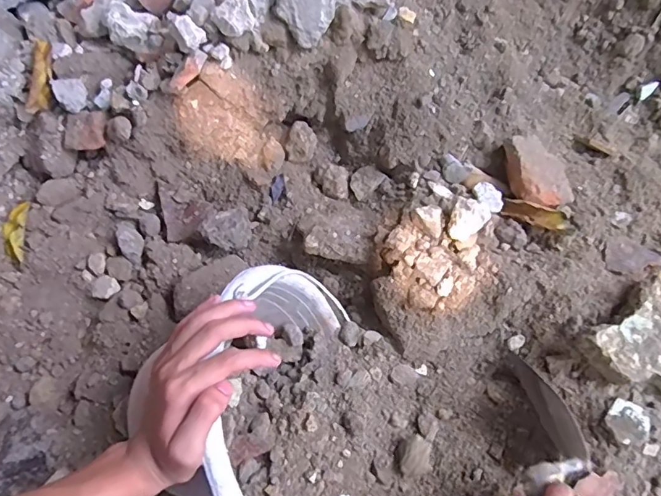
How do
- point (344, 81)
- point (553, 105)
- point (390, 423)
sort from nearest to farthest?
point (390, 423) < point (344, 81) < point (553, 105)

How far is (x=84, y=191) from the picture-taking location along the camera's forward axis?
628mm

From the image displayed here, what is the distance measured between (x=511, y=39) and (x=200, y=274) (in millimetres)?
539

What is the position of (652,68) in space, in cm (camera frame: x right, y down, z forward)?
(44.7, -25.0, 66.9)

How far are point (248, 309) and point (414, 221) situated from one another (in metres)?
0.263

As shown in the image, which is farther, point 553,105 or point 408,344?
point 553,105

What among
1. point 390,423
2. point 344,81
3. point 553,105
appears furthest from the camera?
point 553,105

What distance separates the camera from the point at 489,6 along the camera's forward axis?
2.166 feet

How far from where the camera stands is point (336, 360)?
556 mm

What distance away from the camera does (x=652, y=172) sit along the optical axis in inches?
25.50

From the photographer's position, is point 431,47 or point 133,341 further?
point 431,47

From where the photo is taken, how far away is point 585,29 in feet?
2.259

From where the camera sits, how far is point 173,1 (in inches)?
23.00

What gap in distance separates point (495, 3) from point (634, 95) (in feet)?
0.768

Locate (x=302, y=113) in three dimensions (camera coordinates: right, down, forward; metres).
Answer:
(-0.039, -0.182, 0.641)

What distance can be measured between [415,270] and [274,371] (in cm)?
19.9

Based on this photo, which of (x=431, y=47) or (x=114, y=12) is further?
(x=431, y=47)

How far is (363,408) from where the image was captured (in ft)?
1.719

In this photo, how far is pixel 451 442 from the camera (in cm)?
54.7

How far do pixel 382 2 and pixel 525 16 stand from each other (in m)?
0.246

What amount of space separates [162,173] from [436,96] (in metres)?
0.387

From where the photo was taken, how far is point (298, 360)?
558 millimetres

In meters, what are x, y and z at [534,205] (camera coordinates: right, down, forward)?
(0.258, -0.054, 0.615)
